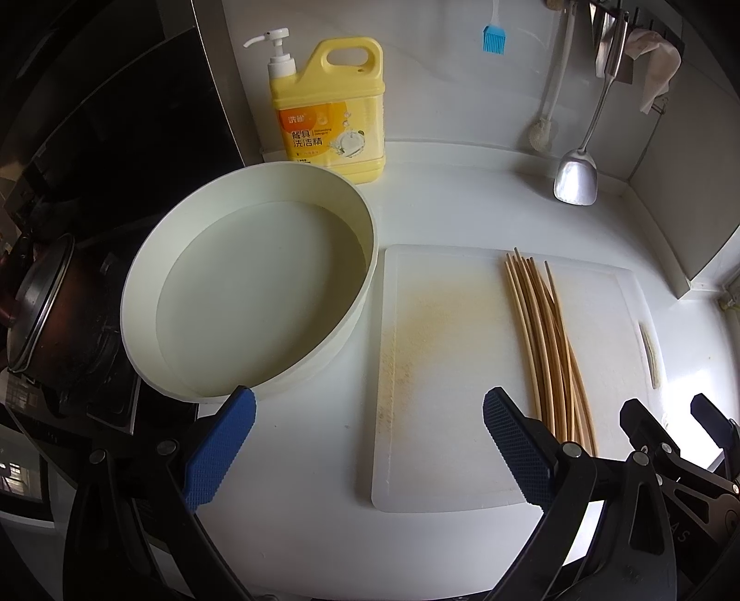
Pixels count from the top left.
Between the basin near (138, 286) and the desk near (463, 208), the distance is 43.5 centimeters.
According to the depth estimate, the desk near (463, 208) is 36.5 centimeters from the camera.
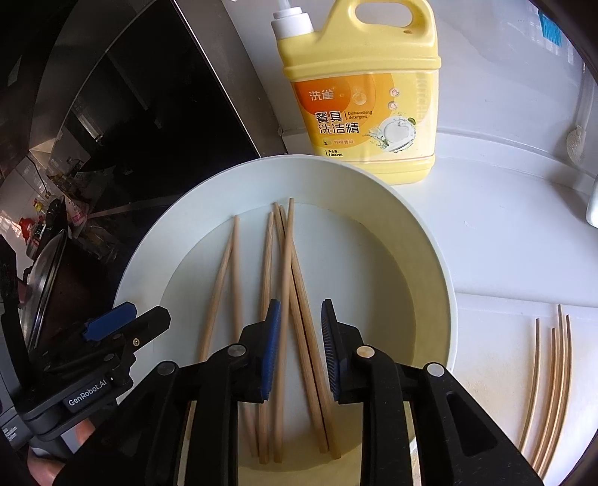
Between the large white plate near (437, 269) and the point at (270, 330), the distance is 9.7 centimeters.
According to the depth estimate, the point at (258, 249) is 22.6 centimeters from the camera.
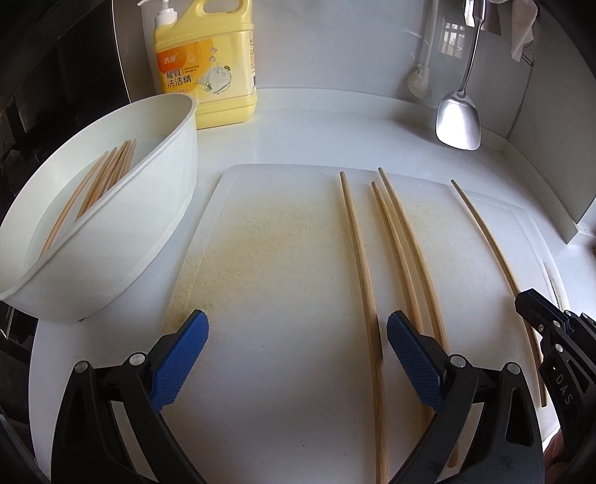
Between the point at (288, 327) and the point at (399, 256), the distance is 8.4 centimeters.
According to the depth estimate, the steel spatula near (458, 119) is 24.8 centimeters from the camera.
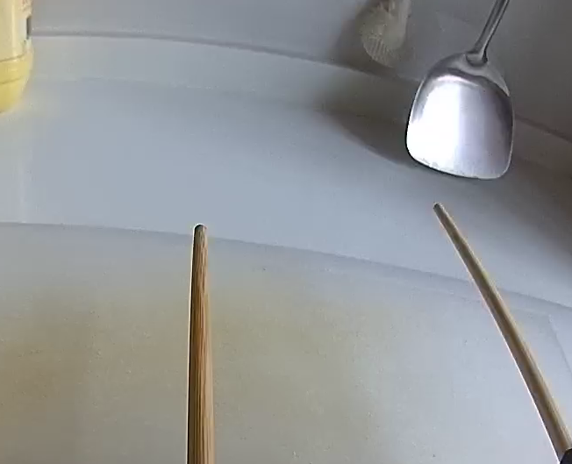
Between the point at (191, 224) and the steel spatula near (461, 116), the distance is 23.2 centimeters.
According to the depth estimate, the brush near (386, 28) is 41.7 centimeters from the camera.
